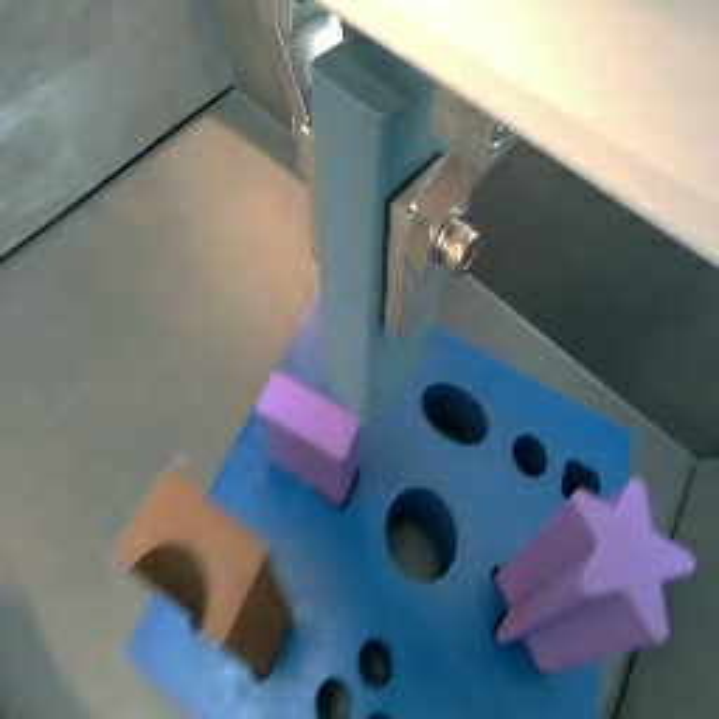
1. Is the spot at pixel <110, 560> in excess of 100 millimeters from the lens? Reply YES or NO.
YES.
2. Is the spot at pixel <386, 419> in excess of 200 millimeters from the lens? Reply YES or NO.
YES.
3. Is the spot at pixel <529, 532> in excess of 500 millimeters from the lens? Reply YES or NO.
NO.
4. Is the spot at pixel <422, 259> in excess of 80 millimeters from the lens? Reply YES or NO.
YES.
